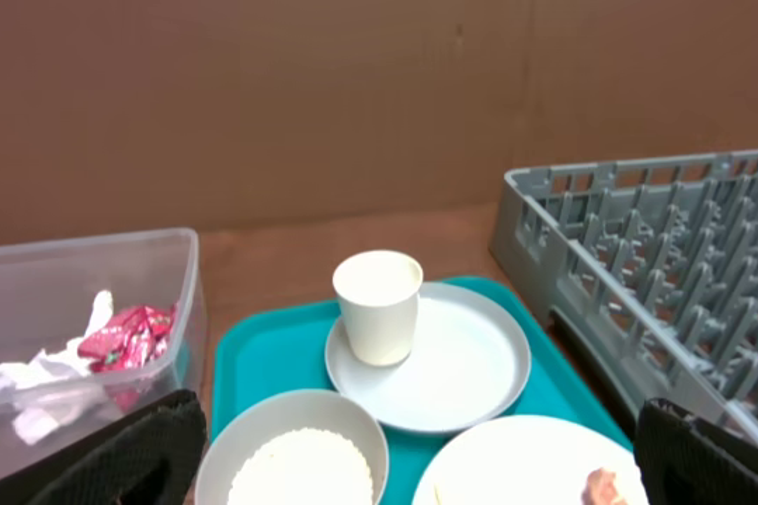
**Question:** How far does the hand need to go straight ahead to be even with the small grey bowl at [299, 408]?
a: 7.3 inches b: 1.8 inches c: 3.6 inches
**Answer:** a

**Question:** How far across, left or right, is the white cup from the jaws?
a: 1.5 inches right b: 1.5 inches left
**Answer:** b

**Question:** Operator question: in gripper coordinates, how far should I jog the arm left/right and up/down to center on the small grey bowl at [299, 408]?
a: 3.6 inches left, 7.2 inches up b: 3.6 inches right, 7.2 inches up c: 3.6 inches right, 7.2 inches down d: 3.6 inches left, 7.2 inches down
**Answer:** d

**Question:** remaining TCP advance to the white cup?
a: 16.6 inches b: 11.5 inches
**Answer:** b

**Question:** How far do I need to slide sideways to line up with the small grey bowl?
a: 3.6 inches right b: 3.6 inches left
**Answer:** b

